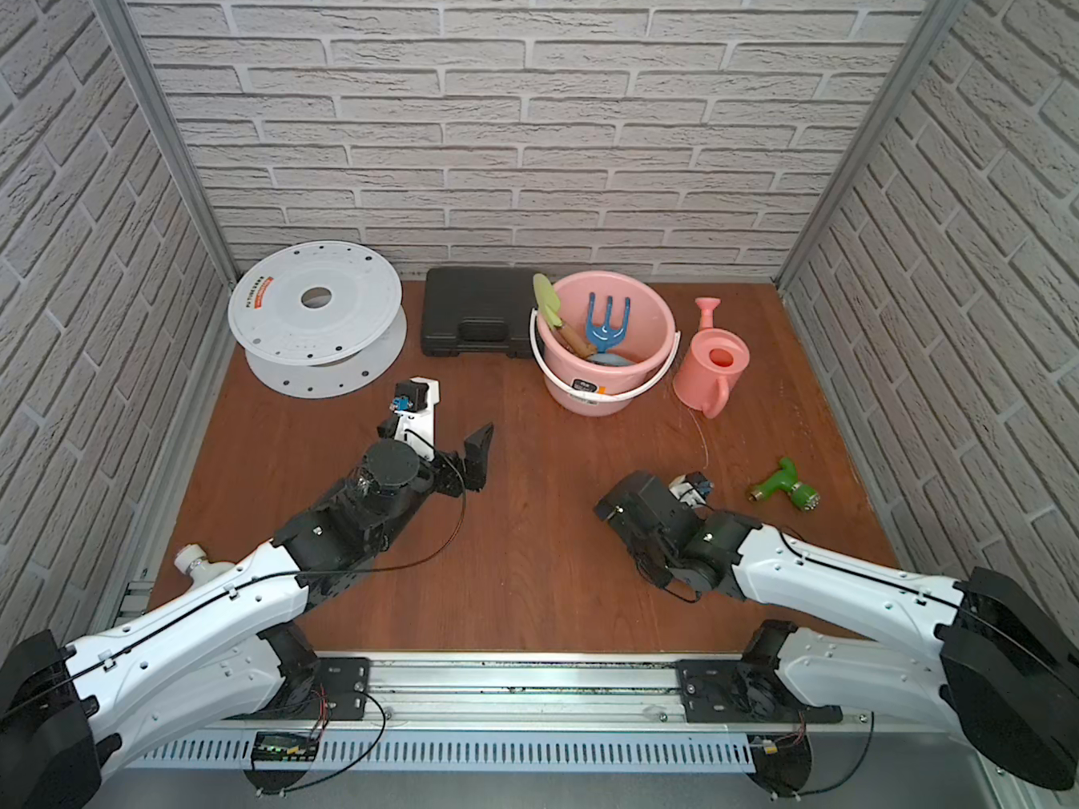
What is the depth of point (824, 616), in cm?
53.2
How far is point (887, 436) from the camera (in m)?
0.955
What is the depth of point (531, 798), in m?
0.688
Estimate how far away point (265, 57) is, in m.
0.904
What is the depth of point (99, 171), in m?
0.835
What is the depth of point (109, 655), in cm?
44.1
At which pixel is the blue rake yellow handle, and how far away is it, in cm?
(606, 336), 100.6 cm
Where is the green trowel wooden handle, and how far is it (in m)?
(548, 297), 0.947 m
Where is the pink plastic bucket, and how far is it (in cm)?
(615, 333), 101.1 cm
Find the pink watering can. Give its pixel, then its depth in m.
(712, 360), 0.952 m
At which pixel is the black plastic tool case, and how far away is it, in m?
(459, 314), 1.076 m
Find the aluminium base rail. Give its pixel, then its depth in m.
(423, 710), 0.745 m
